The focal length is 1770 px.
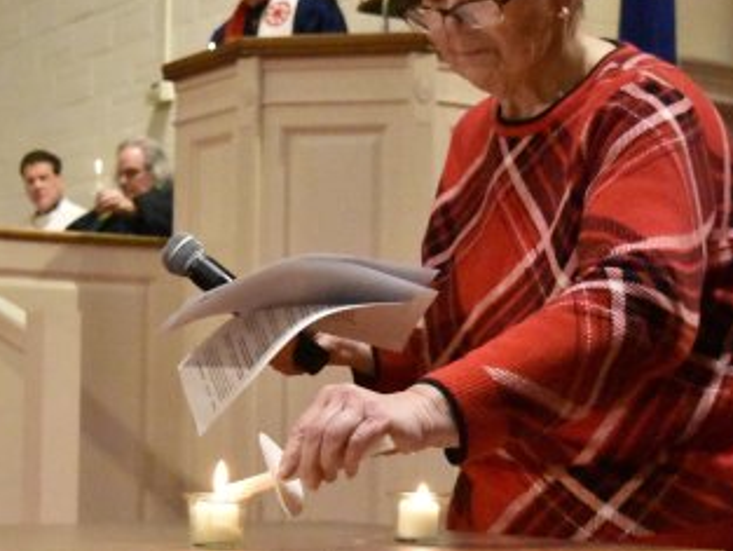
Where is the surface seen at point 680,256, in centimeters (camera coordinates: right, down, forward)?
(27, -2, 152)

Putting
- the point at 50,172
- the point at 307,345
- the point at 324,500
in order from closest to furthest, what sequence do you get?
the point at 307,345 < the point at 324,500 < the point at 50,172

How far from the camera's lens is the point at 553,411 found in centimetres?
146

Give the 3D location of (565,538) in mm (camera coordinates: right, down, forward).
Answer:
(178, 235, 1590)

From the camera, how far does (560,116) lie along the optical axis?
168 cm

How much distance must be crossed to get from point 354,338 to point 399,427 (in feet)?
1.20

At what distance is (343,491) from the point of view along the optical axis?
14.5 feet

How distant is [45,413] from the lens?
4527 millimetres

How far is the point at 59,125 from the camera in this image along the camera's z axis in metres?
8.36

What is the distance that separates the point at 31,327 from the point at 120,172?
178cm

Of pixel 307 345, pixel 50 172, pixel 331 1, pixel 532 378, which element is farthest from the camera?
pixel 50 172

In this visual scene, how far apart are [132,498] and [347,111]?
148cm

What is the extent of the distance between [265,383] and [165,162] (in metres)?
2.17

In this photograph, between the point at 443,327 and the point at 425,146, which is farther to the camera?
the point at 425,146

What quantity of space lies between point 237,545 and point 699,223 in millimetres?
499

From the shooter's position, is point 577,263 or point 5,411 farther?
point 5,411

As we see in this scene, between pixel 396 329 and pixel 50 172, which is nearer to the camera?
pixel 396 329

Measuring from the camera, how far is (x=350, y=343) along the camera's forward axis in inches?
70.1

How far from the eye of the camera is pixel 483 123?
1810 mm

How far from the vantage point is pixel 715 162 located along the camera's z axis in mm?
1619

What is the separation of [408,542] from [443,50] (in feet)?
1.67

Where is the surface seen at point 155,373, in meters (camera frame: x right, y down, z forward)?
(-0.65, 0.30, 5.41)

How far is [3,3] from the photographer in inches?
357
